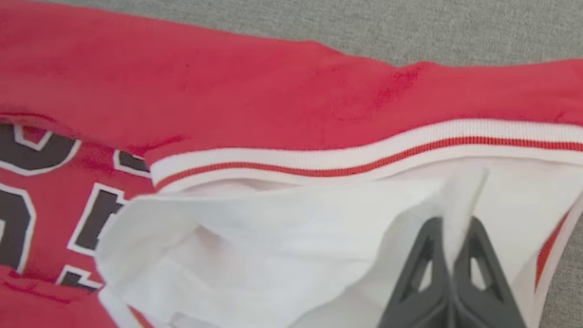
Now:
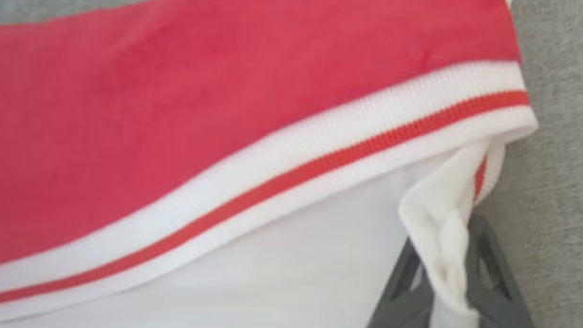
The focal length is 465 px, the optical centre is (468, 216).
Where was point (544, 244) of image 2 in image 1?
out of view
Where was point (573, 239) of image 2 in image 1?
out of view
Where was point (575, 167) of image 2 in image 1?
out of view
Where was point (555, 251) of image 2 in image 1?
out of view
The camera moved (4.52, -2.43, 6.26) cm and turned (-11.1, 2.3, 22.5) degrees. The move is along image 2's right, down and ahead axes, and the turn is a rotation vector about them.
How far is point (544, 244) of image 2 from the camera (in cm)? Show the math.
In image 1: out of view, so can't triangulate
Estimated depth: about 11.1 cm
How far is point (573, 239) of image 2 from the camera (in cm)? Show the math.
In image 1: out of view, so can't triangulate
Estimated depth: about 11.1 cm
